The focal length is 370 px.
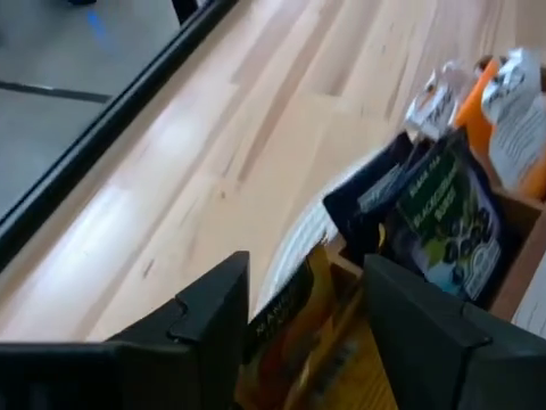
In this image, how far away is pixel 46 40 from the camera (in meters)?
2.43

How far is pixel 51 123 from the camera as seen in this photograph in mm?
1799

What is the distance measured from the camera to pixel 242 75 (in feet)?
1.36

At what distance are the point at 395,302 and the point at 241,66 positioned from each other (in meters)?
0.40

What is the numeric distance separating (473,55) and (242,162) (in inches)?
10.02

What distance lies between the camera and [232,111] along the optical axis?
37.6 cm

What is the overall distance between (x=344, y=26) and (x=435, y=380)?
1.498 ft

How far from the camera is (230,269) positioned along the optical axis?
0.296 feet

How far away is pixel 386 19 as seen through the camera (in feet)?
1.43

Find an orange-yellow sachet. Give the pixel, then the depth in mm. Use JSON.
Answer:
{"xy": [286, 330], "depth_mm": 149}

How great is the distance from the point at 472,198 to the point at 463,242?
0.070 feet

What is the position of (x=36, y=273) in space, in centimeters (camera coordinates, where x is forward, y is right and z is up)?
(28.3, -18.0, -5.3)

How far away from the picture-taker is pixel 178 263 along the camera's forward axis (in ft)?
0.87

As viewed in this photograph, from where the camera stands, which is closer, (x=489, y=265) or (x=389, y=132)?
(x=489, y=265)

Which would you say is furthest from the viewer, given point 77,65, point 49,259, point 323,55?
point 77,65

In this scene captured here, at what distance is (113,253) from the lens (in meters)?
0.28

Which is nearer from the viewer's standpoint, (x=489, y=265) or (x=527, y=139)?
(x=489, y=265)

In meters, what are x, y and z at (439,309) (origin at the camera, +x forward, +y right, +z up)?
(0.069, 0.032, -0.020)
